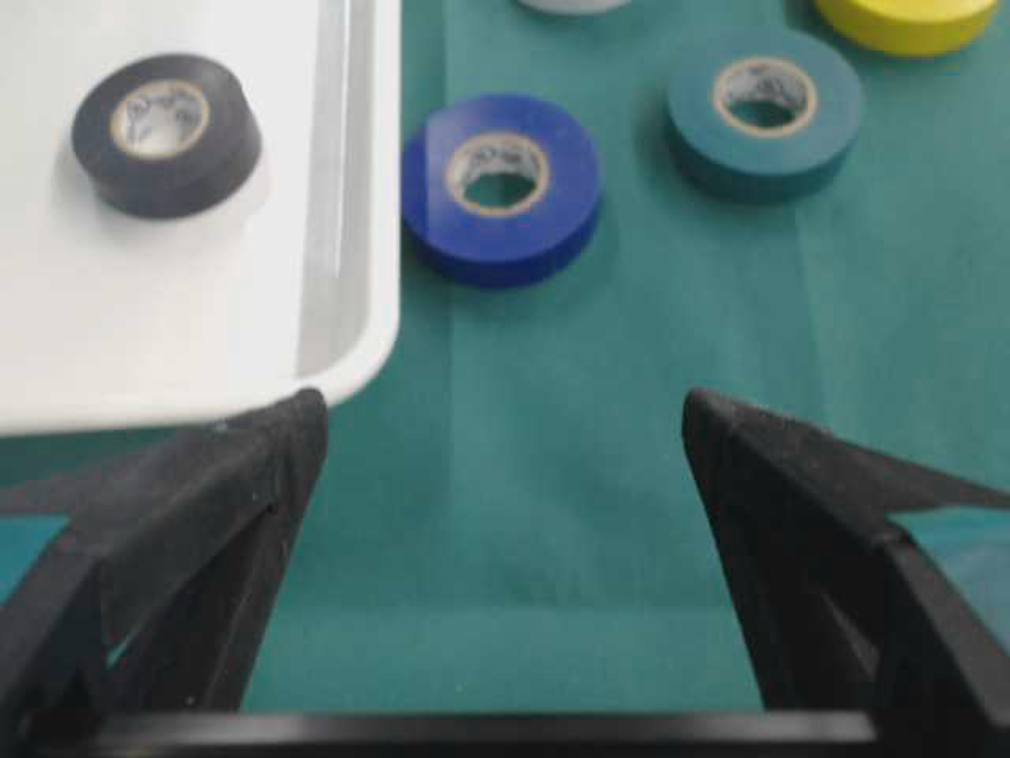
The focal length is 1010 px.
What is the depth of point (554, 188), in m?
0.357
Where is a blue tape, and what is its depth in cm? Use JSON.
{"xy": [513, 245], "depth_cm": 34.7}
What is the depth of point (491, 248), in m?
0.347
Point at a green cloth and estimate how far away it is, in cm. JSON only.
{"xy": [966, 540], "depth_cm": 9.5}
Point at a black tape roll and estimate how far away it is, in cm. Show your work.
Location: (166, 133)
Edges: (90, 175), (245, 98)
Size in pixels = sqrt((245 - 90)**2 + (175 - 98)**2) = 173 px
Actual size ~ 6.4 cm
Distance = focal length * actual size / size in pixels = 1010 * 6.4 / 173 = 37.4 cm
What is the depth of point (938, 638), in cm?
8.9
